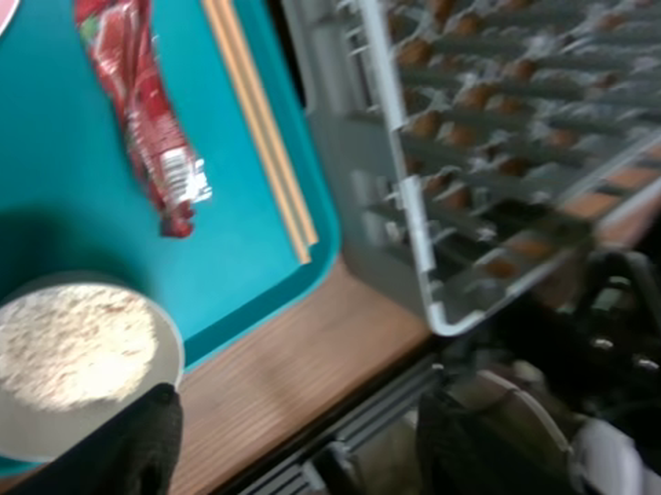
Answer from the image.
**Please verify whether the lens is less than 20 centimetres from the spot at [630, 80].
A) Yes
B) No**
B

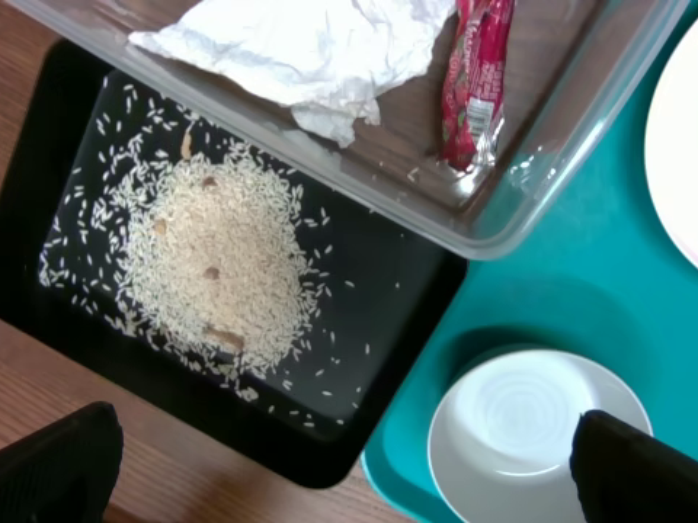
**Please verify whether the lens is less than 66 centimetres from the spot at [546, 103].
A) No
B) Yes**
B

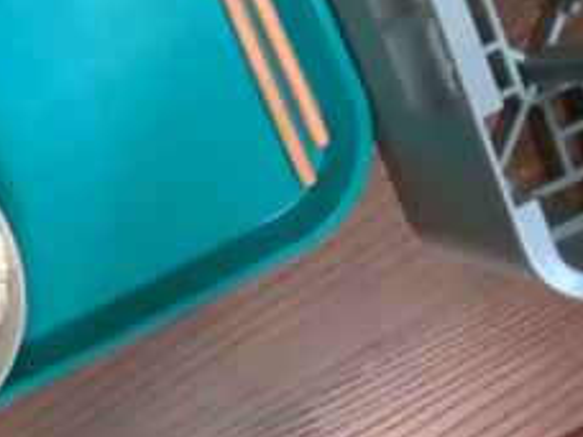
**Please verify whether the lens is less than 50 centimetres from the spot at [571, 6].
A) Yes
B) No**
A

